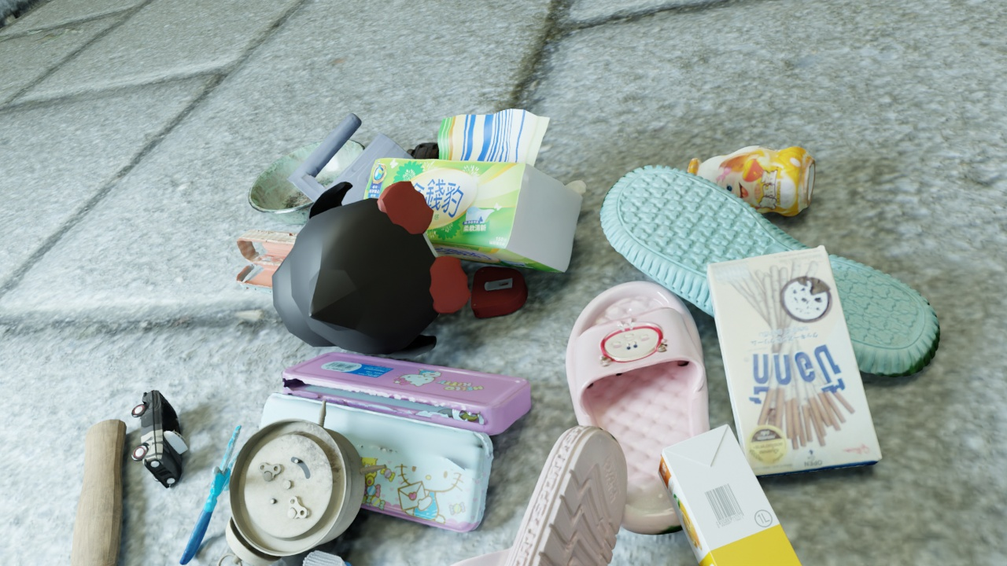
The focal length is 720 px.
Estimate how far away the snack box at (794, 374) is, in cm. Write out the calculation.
Endpoints: (769, 254), (813, 470)
Actual size ≈ 15.0 cm
Size in the image = sqrt((813 - 769)^2 + (470 - 254)^2) = 220 px
Distance from the camera = focal length * actual size / size in the image = 720 * 15.0 / 220 = 49.1 cm
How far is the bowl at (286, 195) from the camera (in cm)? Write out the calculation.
Endpoints: (352, 140), (285, 223)
Actual size ≈ 13.4 cm
Size in the image = sqrt((352 - 285)^2 + (223 - 140)^2) = 107 px
Distance from the camera = focal length * actual size / size in the image = 720 * 13.4 / 107 = 90.2 cm
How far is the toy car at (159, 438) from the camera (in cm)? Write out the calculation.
Endpoints: (159, 392), (159, 482)
Actual size ≈ 8.0 cm
Size in the image = 482 - 392 = 90 px
Distance from the camera = focal length * actual size / size in the image = 720 * 8.0 / 90 = 64.0 cm
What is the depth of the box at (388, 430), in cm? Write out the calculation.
Endpoints: (260, 419), (493, 459)
Actual size ≈ 18.7 cm
Size in the image = sqrt((493 - 260)^2 + (459 - 419)^2) = 236 px
Distance from the camera = focal length * actual size / size in the image = 720 * 18.7 / 236 = 57.1 cm
